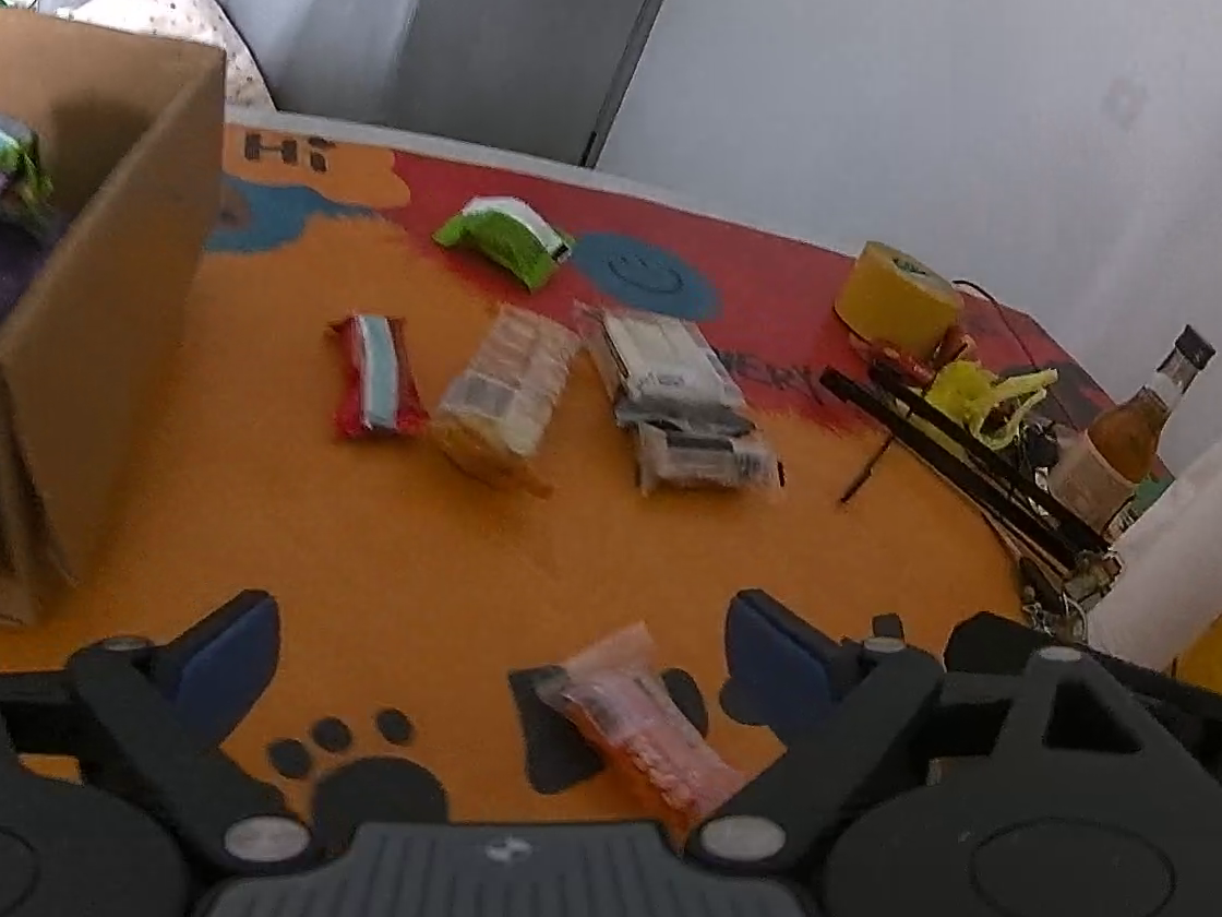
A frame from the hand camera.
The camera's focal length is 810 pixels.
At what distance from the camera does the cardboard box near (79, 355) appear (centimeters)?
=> 17.8 cm
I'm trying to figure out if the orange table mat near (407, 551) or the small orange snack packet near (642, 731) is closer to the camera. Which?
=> The small orange snack packet
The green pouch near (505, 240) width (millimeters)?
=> 37 mm
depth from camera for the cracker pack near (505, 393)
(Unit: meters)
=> 0.304 m
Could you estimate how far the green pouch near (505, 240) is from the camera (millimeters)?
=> 412 mm
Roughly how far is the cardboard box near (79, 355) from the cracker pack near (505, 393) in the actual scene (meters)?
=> 0.163 m
